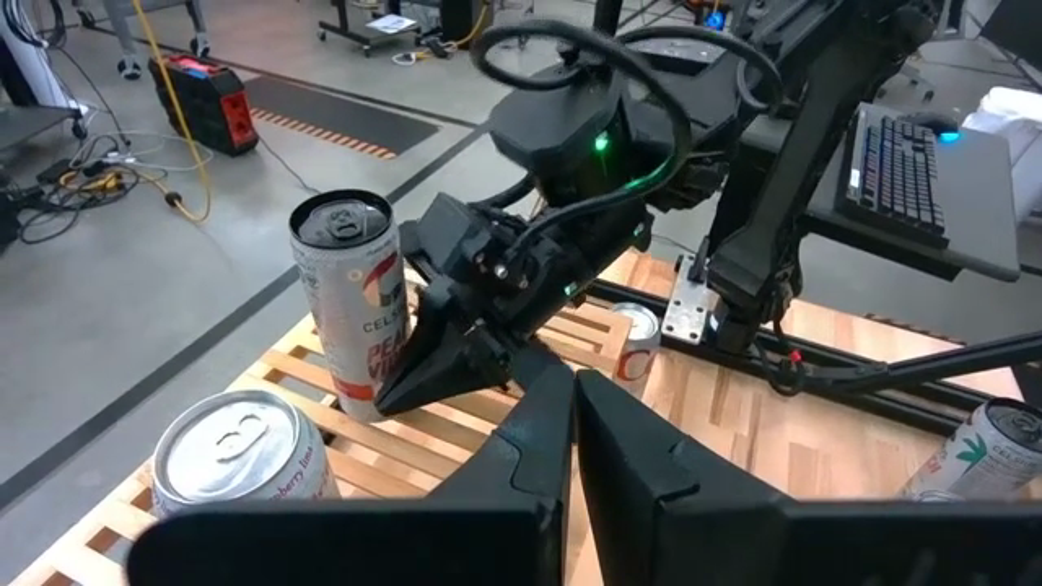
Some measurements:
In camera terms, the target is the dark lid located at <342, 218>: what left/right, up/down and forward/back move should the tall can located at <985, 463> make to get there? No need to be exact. Left by 47 cm / up by 18 cm / back by 13 cm
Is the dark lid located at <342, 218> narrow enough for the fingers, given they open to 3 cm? No
